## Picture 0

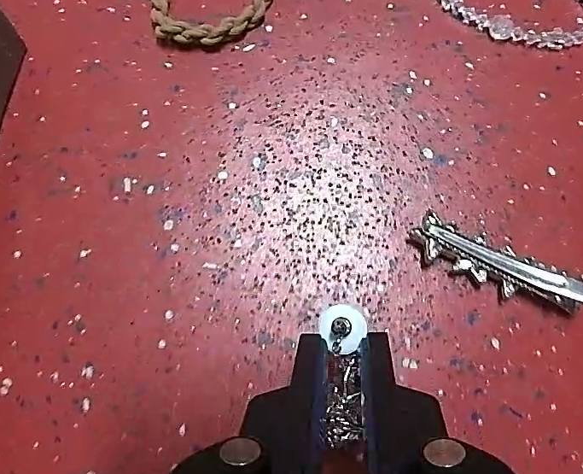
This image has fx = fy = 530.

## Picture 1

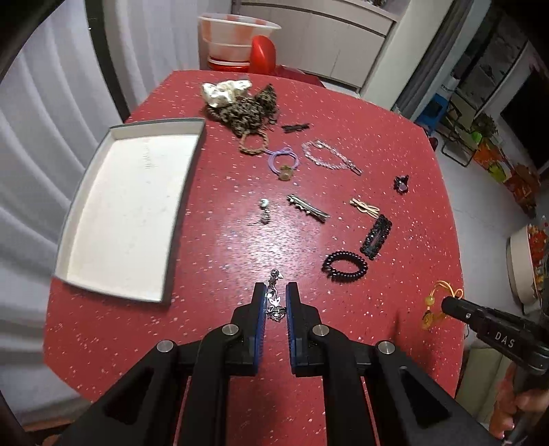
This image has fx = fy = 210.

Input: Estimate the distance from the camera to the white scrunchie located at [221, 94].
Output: 309 millimetres.
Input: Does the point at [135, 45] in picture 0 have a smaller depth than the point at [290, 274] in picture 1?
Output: Yes.
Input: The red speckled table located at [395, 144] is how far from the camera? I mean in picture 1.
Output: 400 millimetres.
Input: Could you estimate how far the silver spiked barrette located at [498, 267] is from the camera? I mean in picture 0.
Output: 154 millimetres.
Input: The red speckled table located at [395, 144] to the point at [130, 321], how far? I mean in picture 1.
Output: 592 millimetres.
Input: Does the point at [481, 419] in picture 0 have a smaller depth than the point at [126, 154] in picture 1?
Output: Yes.
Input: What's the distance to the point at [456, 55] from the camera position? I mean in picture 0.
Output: 180 millimetres.
